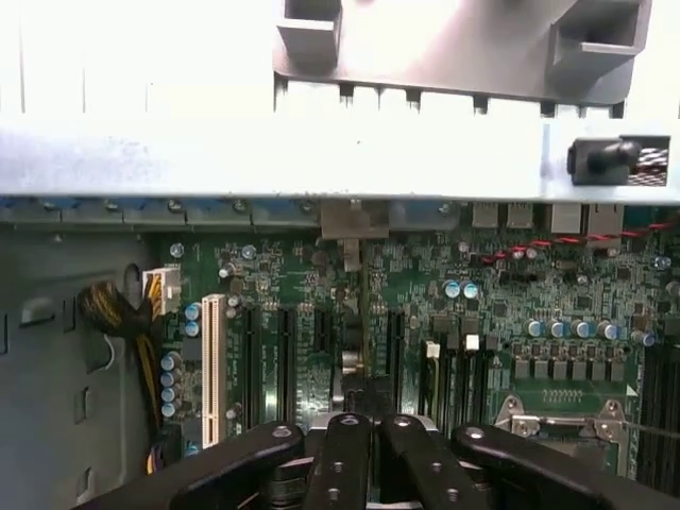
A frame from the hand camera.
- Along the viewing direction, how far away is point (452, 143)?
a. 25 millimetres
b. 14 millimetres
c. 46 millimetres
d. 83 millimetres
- d. 83 millimetres
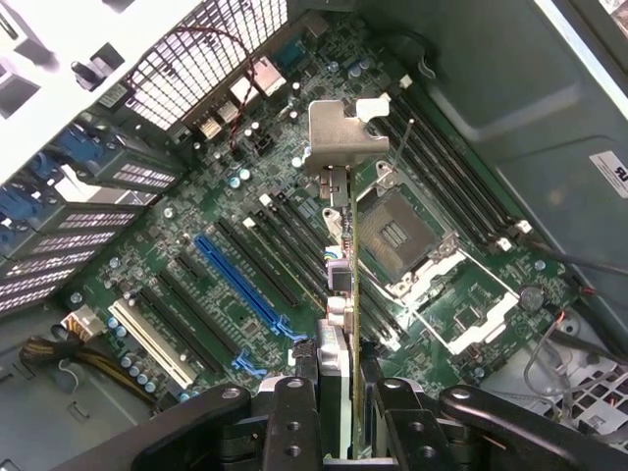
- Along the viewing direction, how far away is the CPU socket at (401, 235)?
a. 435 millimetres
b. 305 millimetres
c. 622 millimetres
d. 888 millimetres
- b. 305 millimetres
